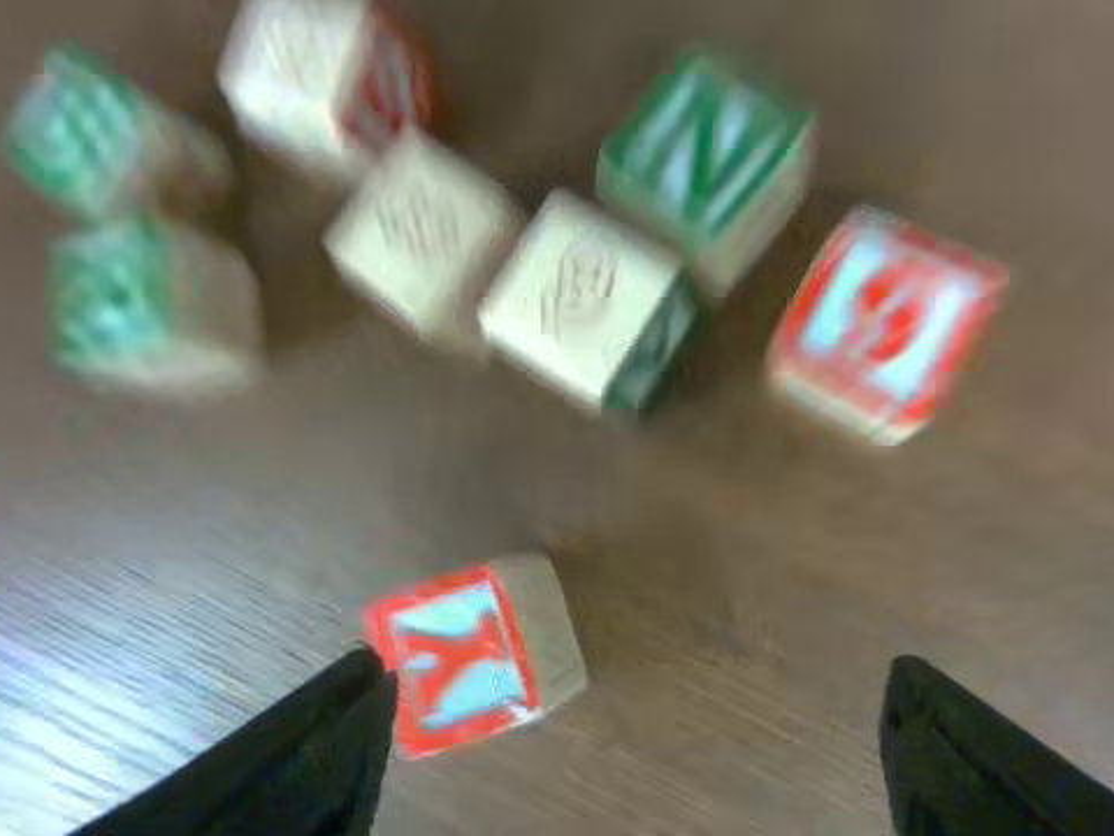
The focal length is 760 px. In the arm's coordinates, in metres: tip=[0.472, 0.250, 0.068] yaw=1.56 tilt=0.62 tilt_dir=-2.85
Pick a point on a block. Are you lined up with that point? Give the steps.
Block: pixel (899, 293)
Spot straight below the gripper: (703, 624)
Error right in the image ~ 0.041 m
Error up in the image ~ 0.064 m
Image right, in the arm's axes = (cos(yaw), sin(yaw)) = (cos(1.56), sin(1.56)) = (0.011, 1.000)
Image up, in the arm's axes = (-sin(yaw), cos(yaw)) = (-1.000, 0.011)
Move = error right * image right + error up * image up = 0.041 * (0.011, 1.000) + 0.064 * (-1.000, 0.011) = (-0.064, 0.042) m
Goal = tip + move = (0.472, 0.250) + (-0.064, 0.042) = (0.408, 0.292) m
Length of the move = sqrt((-0.064)**2 + 0.042**2) = 0.077 m
Lined up (within 0.02 m)? 0.077 >= 0.02, so no
